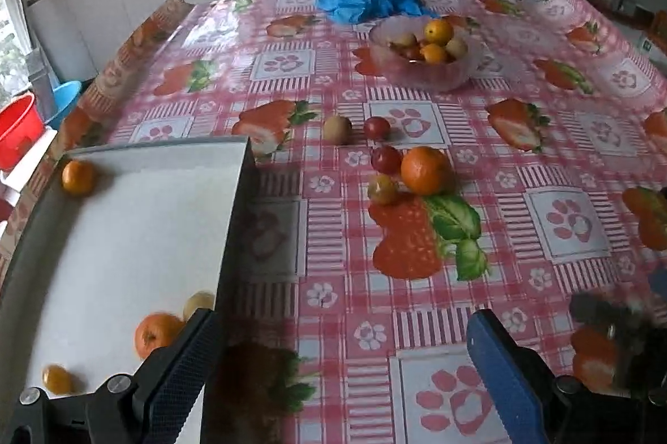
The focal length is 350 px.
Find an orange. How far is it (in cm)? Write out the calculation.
Position in the image: (426, 171)
Endpoints: (426, 146), (426, 195)
Span in pixels = 195 − 146 = 49 px
Real span ≈ 3.7 cm
Depth = focal length × real span / span in pixels = 350 × 3.7 / 49 = 26.4 cm
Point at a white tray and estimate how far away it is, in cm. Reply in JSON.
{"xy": [96, 263], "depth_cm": 23.3}
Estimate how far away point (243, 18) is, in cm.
49.7
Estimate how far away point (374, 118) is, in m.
0.298
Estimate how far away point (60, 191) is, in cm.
26.0
